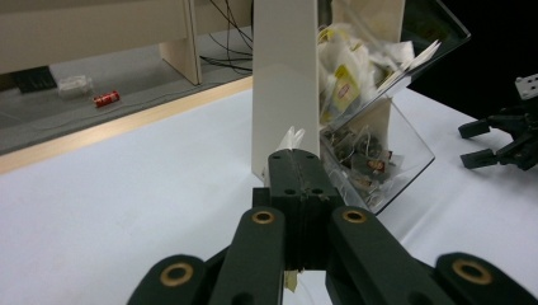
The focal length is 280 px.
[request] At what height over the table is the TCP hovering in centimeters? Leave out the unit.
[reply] 19.8
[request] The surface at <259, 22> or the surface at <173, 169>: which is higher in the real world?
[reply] surface at <259, 22>
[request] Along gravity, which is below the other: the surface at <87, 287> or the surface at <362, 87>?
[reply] surface at <87, 287>
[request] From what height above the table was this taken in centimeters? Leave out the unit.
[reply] 27.7
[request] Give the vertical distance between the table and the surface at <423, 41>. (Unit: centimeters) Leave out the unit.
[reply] 18.8
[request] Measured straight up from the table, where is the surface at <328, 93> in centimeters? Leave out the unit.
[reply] 16.2
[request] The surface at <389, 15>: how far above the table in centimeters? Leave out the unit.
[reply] 20.1
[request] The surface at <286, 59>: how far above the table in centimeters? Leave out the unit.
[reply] 17.8
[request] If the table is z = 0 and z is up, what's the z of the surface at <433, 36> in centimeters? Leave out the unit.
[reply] 19.4
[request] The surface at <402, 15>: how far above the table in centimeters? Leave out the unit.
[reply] 20.4
